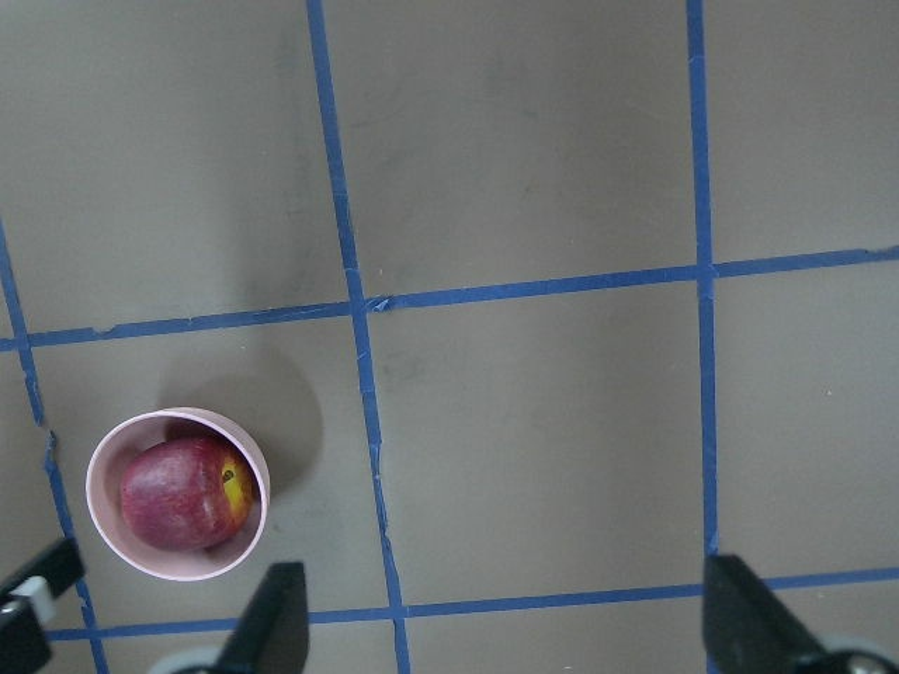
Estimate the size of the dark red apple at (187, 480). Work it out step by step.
True size ~ 7.2 cm
Endpoints: (187, 438), (187, 549)
Size in the image = 549 - 438 = 111 px
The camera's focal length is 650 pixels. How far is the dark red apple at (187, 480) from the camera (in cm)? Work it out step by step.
Distance from the camera = focal length * true size / size in the image = 650 * 7.2 / 111 = 42.2 cm
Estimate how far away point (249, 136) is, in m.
0.429
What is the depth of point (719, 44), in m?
0.406
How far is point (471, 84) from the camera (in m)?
0.417
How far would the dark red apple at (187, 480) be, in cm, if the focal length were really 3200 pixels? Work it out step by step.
Distance from the camera = focal length * true size / size in the image = 3200 * 7.2 / 111 = 207.6 cm
